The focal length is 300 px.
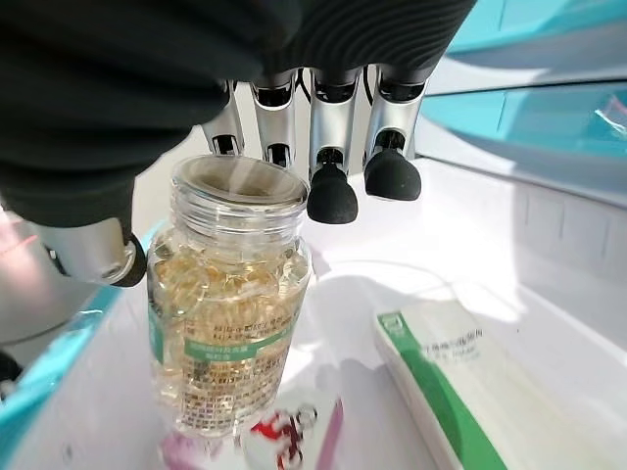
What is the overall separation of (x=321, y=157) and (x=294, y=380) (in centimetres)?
21.7

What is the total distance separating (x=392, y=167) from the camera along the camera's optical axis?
0.098m

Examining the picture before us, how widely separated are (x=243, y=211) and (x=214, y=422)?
0.071m

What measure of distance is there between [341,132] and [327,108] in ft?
0.035

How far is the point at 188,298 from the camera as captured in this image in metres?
0.083

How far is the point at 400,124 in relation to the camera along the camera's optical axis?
10.0 centimetres

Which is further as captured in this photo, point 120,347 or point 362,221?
point 362,221

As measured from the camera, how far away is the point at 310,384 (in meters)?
0.257

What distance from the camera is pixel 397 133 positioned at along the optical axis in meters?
0.103

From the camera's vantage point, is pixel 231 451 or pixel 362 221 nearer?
pixel 231 451

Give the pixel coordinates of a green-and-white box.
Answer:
[440,382]

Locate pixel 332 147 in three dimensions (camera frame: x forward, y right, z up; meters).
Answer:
(0.111, 0.009, 0.033)

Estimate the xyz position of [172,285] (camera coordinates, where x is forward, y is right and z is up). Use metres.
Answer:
(0.083, -0.037, -0.013)

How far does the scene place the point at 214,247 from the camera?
8.4cm

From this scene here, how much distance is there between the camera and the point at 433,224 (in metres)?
0.465

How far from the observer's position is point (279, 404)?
0.712 feet

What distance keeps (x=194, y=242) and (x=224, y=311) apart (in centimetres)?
2.1
